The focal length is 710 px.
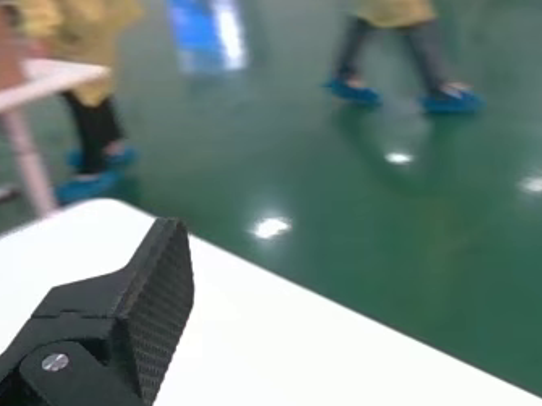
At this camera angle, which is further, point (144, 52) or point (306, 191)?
point (144, 52)

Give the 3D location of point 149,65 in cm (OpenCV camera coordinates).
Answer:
(-69.1, -80.5, 426.5)

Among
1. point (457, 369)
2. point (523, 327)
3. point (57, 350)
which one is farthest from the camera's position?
point (523, 327)

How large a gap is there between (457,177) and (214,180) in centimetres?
93.0

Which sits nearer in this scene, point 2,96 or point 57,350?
point 57,350

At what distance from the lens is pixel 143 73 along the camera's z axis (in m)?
4.161

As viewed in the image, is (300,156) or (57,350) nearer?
(57,350)

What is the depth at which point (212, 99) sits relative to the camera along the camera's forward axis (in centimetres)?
352.7

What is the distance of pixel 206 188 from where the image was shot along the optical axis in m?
2.703

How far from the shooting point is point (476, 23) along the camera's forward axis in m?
3.759

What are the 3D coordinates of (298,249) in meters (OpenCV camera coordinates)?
(0.090, 0.144, 2.188)

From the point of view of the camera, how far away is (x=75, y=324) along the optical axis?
11.7 centimetres

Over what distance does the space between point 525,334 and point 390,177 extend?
0.939 m

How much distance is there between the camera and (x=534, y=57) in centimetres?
313.9

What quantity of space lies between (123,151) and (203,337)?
2309 millimetres

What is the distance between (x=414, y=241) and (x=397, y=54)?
5.883ft

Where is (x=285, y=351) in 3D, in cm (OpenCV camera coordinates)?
(1.4, 13.0, 62.0)

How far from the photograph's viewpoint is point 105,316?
11.8 cm

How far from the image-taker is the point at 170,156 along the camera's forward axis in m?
3.043

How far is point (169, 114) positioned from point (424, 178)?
1.530m

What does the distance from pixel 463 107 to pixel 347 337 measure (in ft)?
7.735

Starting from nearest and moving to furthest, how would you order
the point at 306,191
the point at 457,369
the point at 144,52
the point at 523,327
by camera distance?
the point at 457,369, the point at 523,327, the point at 306,191, the point at 144,52

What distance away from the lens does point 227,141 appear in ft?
10.023
